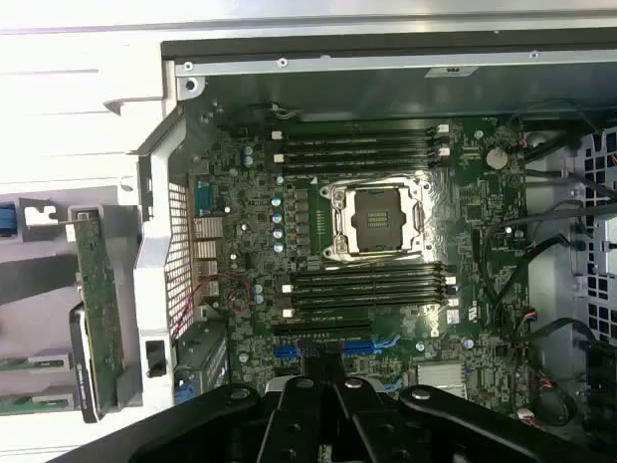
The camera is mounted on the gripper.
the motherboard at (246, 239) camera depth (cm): 36
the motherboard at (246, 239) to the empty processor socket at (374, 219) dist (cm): 12
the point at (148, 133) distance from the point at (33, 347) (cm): 28
